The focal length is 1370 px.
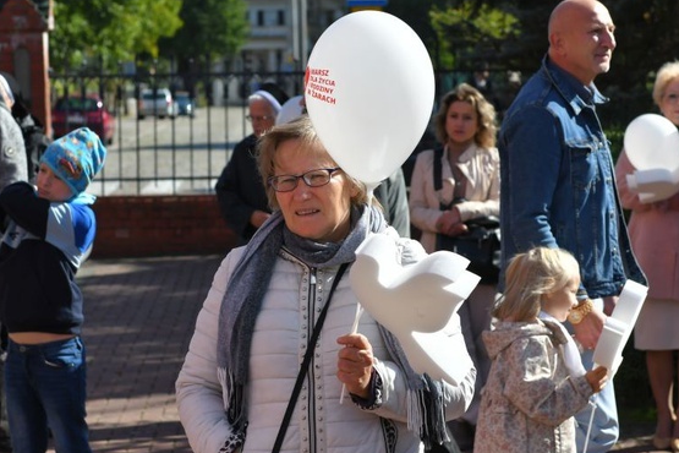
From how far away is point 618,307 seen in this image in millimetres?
4350

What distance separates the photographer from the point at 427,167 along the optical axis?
24.3 feet

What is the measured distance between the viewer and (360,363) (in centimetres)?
322

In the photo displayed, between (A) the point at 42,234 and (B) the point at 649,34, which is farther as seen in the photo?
(B) the point at 649,34

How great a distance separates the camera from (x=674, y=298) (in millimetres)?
7109

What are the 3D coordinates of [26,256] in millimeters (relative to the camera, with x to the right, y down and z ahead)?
(-1250, 119, 5511)

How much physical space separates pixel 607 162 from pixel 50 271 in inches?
87.9

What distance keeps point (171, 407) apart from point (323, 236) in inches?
207

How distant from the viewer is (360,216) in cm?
352

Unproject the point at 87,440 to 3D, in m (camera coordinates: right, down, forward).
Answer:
(-1.00, 0.85, 5.48)

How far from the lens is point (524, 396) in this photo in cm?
438

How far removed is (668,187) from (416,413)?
3863 mm

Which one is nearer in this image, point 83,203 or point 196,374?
point 196,374

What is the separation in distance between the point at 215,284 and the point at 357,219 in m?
0.41

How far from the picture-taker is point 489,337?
4.49 meters

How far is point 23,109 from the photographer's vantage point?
7465mm

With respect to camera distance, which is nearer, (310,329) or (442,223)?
(310,329)

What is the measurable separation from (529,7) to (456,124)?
19.2ft

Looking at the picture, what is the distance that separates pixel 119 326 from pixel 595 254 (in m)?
6.98

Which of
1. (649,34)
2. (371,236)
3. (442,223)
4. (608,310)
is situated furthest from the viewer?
(649,34)

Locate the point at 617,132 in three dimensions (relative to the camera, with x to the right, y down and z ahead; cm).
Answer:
(185, -62, 914)

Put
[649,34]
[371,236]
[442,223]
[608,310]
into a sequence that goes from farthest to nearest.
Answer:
[649,34], [442,223], [608,310], [371,236]

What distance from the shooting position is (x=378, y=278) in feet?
10.3
